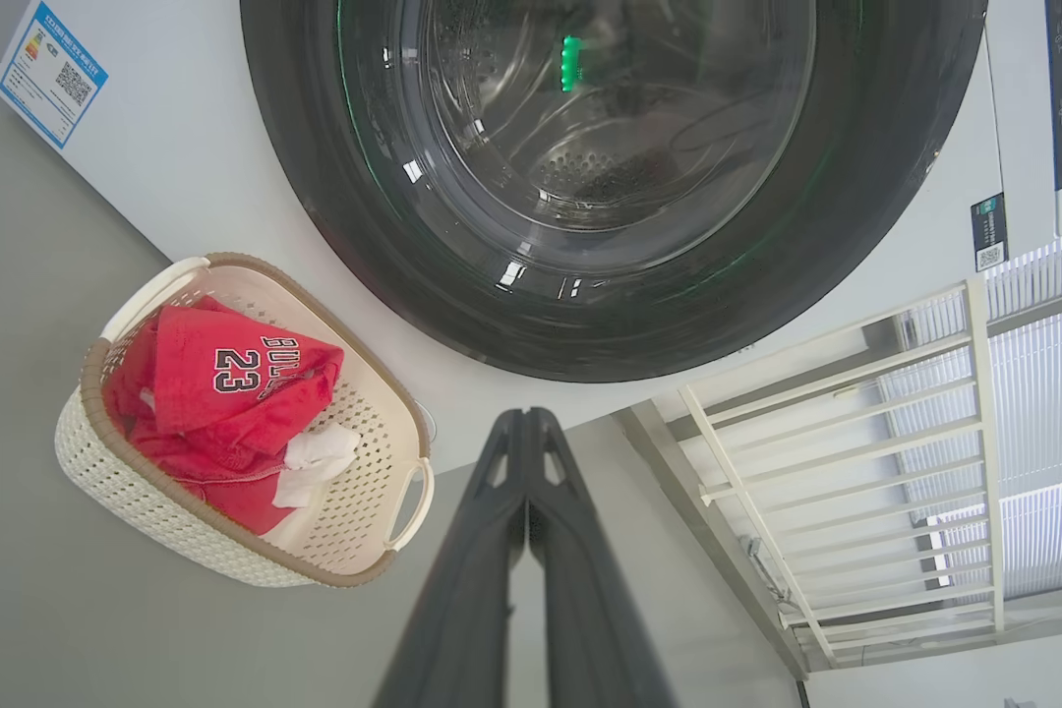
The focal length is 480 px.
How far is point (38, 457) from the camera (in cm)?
37.3
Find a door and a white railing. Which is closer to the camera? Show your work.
Door: at (859, 196), depth: about 33.6 cm
White railing: at (840, 412), depth: about 154.4 cm
Depths: 33.6 < 154.4
Closer to the camera: door
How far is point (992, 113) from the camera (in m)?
0.335
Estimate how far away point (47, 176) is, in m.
0.457
